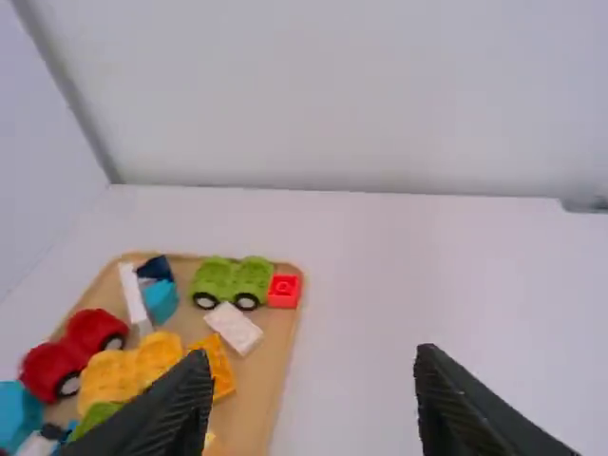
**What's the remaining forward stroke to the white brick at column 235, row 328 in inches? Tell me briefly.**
Estimated 9.2 in.

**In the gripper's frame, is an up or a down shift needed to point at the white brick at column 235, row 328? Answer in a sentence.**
In the gripper's frame, pointing straight at the white brick at column 235, row 328 requires the gripper to move down.

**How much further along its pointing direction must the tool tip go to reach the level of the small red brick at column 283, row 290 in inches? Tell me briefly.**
Still 10.9 in.

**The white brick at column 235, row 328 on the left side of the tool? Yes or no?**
Yes.

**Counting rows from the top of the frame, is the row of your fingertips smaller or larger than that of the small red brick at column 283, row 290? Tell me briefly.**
The row number is larger for the fingertips.

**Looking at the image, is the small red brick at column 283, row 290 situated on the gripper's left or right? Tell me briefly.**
The small red brick at column 283, row 290? left.

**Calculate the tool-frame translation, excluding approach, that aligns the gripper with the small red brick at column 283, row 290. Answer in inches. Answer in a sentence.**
Move 1.3 in to the left and 6.8 in down.

